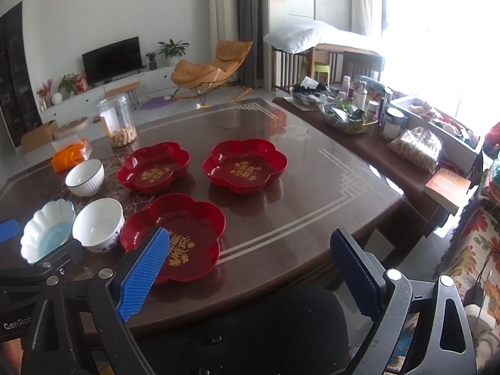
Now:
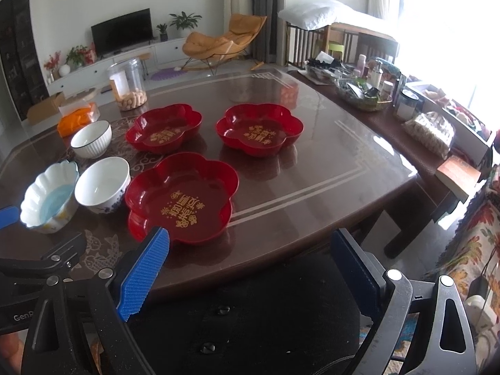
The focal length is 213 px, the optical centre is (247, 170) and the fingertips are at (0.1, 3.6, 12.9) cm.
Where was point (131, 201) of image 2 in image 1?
[125, 241]
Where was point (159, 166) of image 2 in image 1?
[150, 208]
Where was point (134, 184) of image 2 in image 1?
[128, 225]
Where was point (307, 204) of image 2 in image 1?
[292, 238]
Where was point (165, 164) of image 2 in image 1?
[156, 206]
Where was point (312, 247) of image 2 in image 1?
[298, 278]
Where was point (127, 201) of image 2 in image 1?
[122, 241]
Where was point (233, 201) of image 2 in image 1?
[222, 238]
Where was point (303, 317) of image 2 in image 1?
[289, 344]
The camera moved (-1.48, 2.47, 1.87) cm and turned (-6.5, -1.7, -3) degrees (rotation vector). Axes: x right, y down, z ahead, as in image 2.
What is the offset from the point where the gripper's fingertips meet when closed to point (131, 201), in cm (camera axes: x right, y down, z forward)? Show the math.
Same point in image 1: (125, 241)
Lens distortion: too large to triangulate
Estimated depth ≈ 29.3 cm
Right of the camera ≈ -18.0 cm
Down from the camera ≈ 4.9 cm
From the fingertips = (right, down, depth) - fingertips = (-18.0, 4.9, 29.3) - (0.1, 3.6, 12.9) = (-18.1, 1.3, 16.4) cm
Between the fingers? no
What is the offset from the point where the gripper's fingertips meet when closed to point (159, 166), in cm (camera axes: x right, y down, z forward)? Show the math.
Same point in image 1: (150, 208)
Lens distortion: too large to triangulate
Estimated depth ≈ 34.3 cm
Right of the camera ≈ -15.1 cm
Down from the camera ≈ -0.5 cm
From the fingertips = (right, down, depth) - fingertips = (-15.1, -0.5, 34.3) - (0.1, 3.6, 12.9) = (-15.2, -4.1, 21.4) cm
Between the fingers? no
